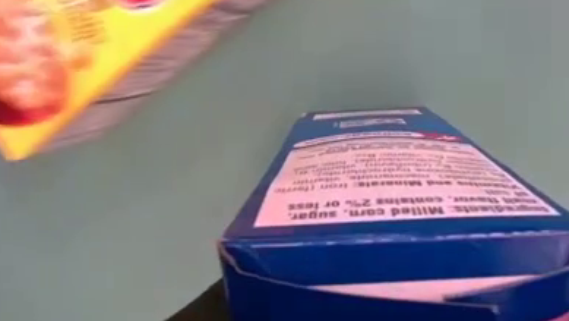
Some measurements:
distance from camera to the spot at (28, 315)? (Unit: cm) I'd say 23.5 cm.
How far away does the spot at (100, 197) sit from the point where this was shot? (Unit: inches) The camera is 8.4 in from the spot at (100, 197).
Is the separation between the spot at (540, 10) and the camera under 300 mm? Yes
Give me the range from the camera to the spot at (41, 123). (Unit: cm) 16.1 cm.
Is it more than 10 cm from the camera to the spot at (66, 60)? Yes
